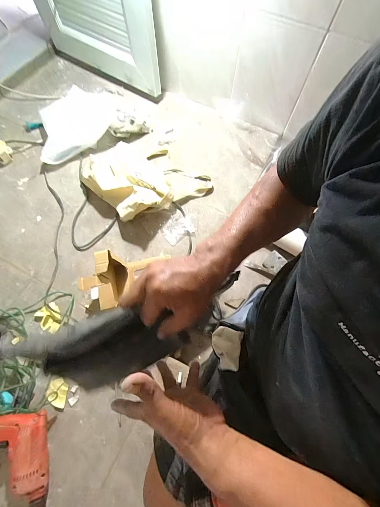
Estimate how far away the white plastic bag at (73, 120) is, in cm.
93.8
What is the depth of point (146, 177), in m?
0.772
